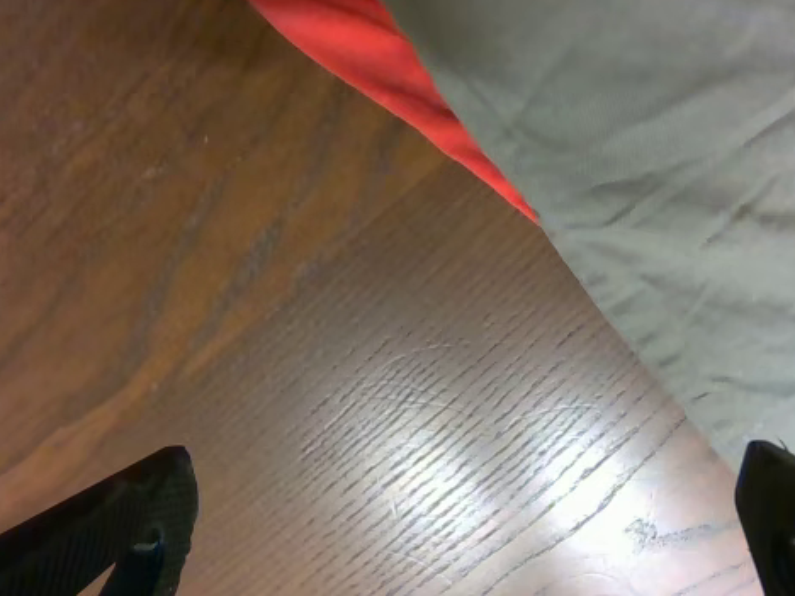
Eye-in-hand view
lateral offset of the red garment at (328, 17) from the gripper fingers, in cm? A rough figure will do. Just about 5 centimetres left.
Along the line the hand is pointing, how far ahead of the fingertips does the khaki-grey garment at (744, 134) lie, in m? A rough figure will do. Roughly 0.13 metres ahead of the tips.
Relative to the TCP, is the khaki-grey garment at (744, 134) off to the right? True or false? True.
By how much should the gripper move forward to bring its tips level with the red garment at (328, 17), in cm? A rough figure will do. 13 centimetres forward.
